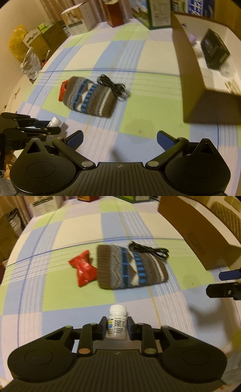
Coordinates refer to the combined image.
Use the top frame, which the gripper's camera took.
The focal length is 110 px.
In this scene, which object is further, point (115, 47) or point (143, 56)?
point (115, 47)

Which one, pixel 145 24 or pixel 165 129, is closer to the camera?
pixel 165 129

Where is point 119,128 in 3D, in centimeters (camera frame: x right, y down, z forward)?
(-0.1, 5.1, 23.5)

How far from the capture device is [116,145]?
0.712 ft

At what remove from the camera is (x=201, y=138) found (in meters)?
0.179

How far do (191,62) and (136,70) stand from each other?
173 mm

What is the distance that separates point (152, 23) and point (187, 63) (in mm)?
334

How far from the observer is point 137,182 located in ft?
0.142

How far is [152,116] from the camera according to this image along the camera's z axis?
0.232 meters

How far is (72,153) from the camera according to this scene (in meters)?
0.066

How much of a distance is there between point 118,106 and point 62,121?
159mm

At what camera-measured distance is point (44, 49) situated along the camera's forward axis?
3.051 ft

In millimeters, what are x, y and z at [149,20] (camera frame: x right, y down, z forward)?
(125, -357, 372)

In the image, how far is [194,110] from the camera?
0.504 feet

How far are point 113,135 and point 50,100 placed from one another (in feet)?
0.864

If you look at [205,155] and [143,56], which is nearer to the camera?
[205,155]

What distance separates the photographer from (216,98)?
0.113 metres
